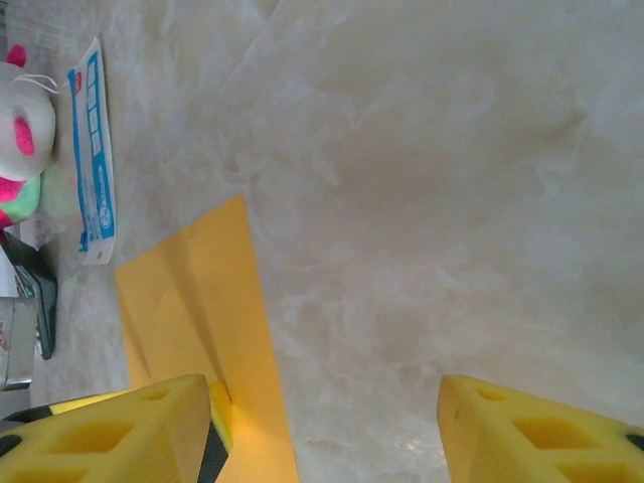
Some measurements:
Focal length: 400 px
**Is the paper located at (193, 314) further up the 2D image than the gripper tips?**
Yes.

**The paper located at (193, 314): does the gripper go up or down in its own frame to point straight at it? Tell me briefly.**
The gripper should go down.

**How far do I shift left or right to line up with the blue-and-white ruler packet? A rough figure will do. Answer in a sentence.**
With respect to the gripper tips, the lateral displacement of the blue-and-white ruler packet is 20 centimeters left.

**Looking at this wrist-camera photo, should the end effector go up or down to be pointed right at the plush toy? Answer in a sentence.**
In this camera frame, the fingers aim at the plush toy once they move up.

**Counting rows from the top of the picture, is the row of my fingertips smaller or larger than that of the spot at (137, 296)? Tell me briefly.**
The row number is larger for the fingertips.

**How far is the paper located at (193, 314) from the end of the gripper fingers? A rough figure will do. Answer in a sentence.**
The paper located at (193, 314) lies roughly 17 centimeters from the fingertips.

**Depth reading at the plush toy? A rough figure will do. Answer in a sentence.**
From the lens, the plush toy is about 39 centimeters away.

